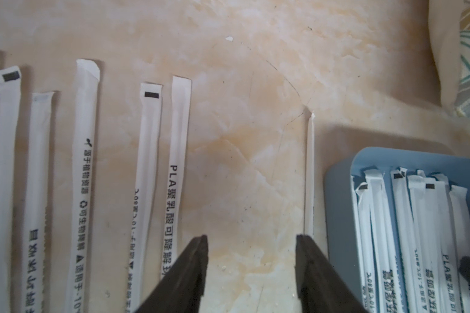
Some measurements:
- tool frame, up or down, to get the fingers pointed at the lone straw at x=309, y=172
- Down.
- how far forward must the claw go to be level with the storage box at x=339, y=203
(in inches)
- 2.4 in.
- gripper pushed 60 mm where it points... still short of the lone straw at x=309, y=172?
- Yes.
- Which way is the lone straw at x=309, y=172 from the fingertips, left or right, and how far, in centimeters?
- Right: 5.5 cm.
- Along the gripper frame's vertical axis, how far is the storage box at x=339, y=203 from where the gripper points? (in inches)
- Down: 1.4 in.
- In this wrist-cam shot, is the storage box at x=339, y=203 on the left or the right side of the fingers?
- Right.
